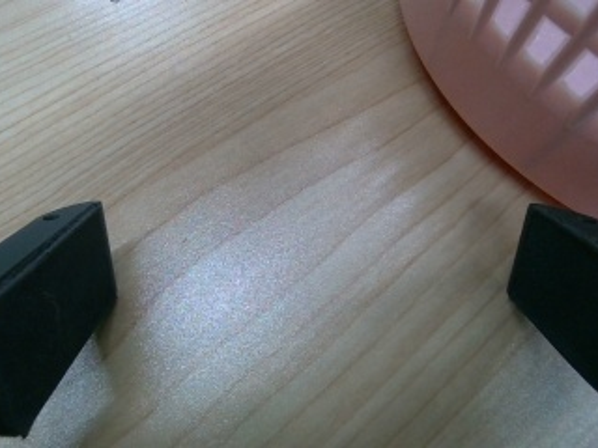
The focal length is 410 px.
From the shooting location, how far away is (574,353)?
75mm

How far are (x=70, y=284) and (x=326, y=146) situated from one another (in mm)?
74

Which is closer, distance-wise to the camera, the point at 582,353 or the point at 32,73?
the point at 582,353

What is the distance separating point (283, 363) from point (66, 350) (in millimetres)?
46

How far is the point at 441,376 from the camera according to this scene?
9.4 centimetres

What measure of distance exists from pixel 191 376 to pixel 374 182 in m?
0.068

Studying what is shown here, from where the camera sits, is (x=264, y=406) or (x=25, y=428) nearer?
(x=25, y=428)

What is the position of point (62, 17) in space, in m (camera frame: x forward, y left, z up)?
(0.131, 0.079, 0.069)

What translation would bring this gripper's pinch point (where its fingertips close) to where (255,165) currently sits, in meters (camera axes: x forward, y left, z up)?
(0.001, 0.018, 0.018)

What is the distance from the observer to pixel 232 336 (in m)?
0.095

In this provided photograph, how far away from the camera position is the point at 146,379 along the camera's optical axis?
0.298ft

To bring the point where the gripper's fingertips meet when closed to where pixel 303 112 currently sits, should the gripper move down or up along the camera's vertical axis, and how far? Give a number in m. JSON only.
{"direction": "up", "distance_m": 0.035}

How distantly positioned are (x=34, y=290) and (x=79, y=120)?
0.073 meters

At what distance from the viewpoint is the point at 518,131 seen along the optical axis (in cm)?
11.2

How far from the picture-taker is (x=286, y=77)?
0.412ft

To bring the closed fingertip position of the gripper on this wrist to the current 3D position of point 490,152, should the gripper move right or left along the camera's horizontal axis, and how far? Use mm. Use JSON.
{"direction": "right", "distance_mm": 49}

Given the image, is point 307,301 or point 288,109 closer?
point 307,301

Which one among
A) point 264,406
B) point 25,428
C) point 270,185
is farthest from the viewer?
point 270,185

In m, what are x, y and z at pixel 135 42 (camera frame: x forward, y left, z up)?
(0.129, 0.053, 0.059)

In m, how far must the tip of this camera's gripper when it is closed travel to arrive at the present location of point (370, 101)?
0.044

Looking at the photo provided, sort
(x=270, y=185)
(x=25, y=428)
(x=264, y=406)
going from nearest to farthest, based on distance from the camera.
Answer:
1. (x=25, y=428)
2. (x=264, y=406)
3. (x=270, y=185)

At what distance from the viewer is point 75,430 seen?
0.283 feet

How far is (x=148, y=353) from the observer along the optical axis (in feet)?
0.305

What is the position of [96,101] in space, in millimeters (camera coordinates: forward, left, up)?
(119, 61, 37)

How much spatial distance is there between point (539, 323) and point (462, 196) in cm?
3.9

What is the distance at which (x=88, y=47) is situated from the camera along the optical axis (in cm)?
12.7
